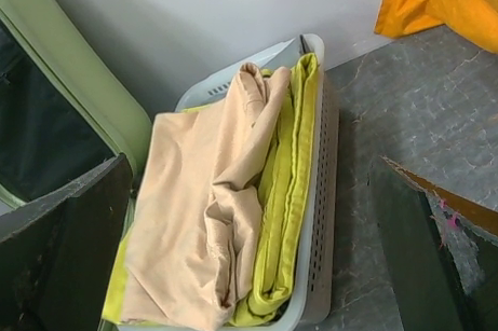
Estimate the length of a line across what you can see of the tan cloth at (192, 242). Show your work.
Real size ≈ 25.8 cm
Edges: (177, 325), (220, 101)
Apparent size = sqrt((220 - 177)^2 + (325 - 101)^2) = 228 px
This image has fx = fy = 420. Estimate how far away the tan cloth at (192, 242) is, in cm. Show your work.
Distance from the camera = focal length * real size / apparent size = 420 * 25.8 / 228 = 47.5 cm
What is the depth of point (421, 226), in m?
0.10
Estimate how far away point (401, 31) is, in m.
0.56
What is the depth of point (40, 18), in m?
0.53
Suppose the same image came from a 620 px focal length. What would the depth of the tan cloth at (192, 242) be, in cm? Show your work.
Distance from the camera = focal length * real size / apparent size = 620 * 25.8 / 228 = 70.2 cm
